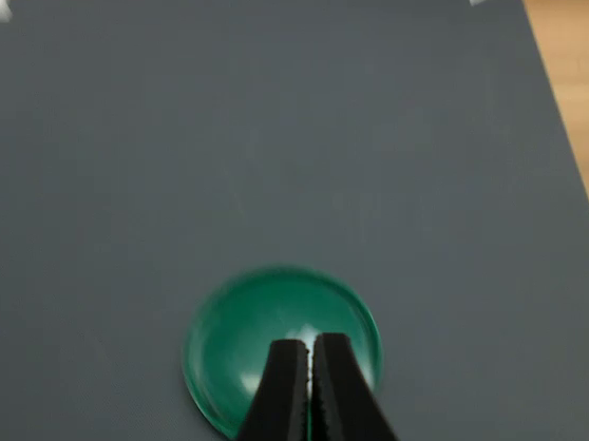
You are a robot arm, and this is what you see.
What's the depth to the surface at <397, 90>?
Roughly 15.4 in from the viewpoint.

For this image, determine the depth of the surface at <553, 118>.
About 14.6 in.

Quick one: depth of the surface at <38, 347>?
12.1 in.

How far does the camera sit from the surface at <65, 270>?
I'd estimate 13.1 in.

